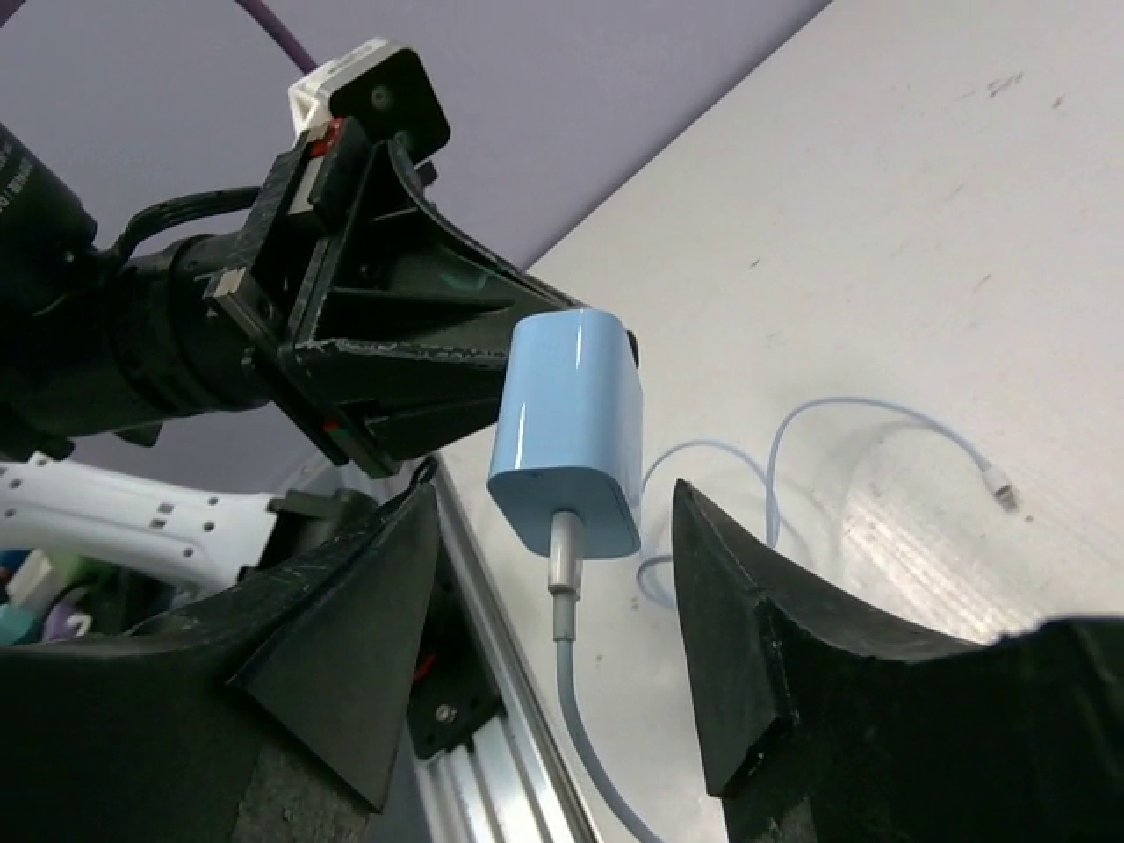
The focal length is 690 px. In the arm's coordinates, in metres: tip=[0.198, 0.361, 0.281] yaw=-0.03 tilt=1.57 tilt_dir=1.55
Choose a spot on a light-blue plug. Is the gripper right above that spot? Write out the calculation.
Light-blue plug: at (568, 452)
Going straight down, the gripper lands at: (550, 503)
Error right in the image ~ 0.014 m
Error up in the image ~ -0.001 m
Image right, in the arm's axes = (cos(yaw), sin(yaw)) = (cos(-0.03), sin(-0.03)) = (1.000, -0.030)
Image up, in the arm's axes = (-sin(yaw), cos(yaw)) = (0.030, 1.000)
Move = error right * image right + error up * image up = 0.014 * (1.000, -0.030) + (-0.001) * (0.030, 1.000) = (0.014, -0.001) m
Goal = tip + move = (0.198, 0.361) + (0.014, -0.001) = (0.212, 0.360) m
Length of the move = sqrt(0.014**2 + (-0.001)**2) = 0.014 m
Lined up (within 0.02 m)? 0.014 < 0.02, so yes
